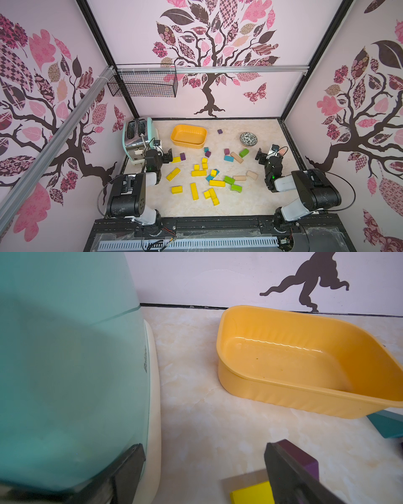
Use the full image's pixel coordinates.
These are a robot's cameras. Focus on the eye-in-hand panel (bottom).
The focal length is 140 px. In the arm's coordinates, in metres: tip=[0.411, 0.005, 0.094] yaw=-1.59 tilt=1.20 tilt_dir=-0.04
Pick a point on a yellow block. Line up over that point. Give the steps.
Yellow block: pixel (251, 493)
Going straight down, the gripper lands at: (199, 473)
Offset right in the image ≈ 0.049 m
Offset up in the image ≈ -0.017 m
Image right, in the arm's axes = (cos(yaw), sin(yaw)) = (cos(-1.59), sin(-1.59)) = (-0.019, -1.000)
Image up, in the arm's axes = (-sin(yaw), cos(yaw)) = (1.000, -0.019)
Move = offset right × image right + offset up × image up = 0.049 × (-0.019, -1.000) + (-0.017) × (1.000, -0.019) = (-0.018, -0.049) m
Target = tip + move = (0.411, 0.005) + (-0.018, -0.049) = (0.393, -0.044) m
Length of the move = √((-0.018)² + (-0.049)²) = 0.052 m
Lined up already (within 0.02 m)? 0.052 ≥ 0.02, so no
